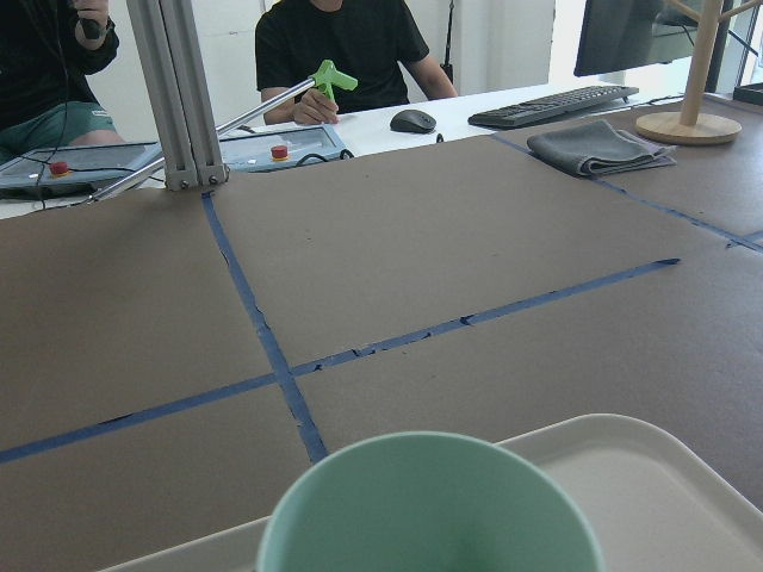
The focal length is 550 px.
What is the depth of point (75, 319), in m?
0.41
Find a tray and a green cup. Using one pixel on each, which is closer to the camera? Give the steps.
Tray: at (661, 511), depth: about 24.2 cm
Green cup: at (425, 501), depth: about 18.4 cm
Compare the depths: 18.4 < 24.2
Answer: green cup
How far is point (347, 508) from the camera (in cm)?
17.6
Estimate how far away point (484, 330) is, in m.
0.37
